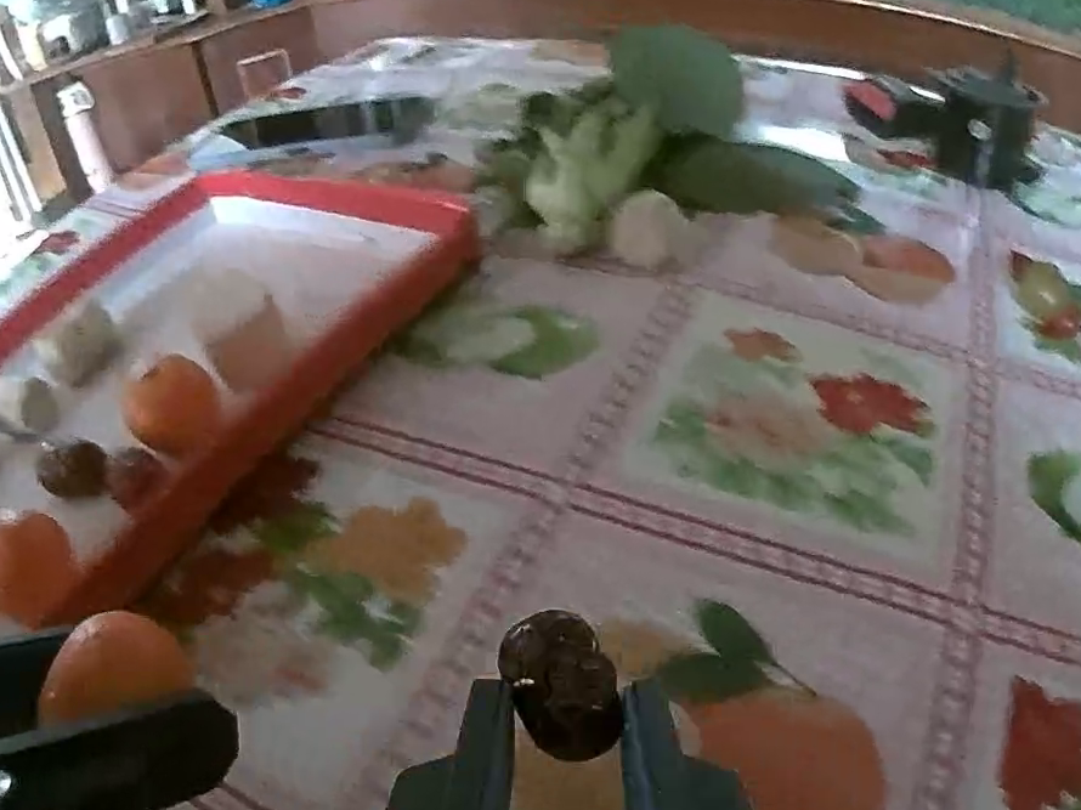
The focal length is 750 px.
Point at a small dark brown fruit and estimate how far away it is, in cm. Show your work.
Location: (565, 691)
Edge pixels: (528, 616), (599, 757)
Size in pixels = √((599 − 528)² + (757 − 616)²) = 158 px
True size ≈ 2.7 cm
Depth = focal length × true size ÷ size in pixels = 750 × 2.7 ÷ 158 = 12.8 cm
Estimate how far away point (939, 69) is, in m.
0.899
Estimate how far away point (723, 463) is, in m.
0.224
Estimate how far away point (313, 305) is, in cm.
30.0
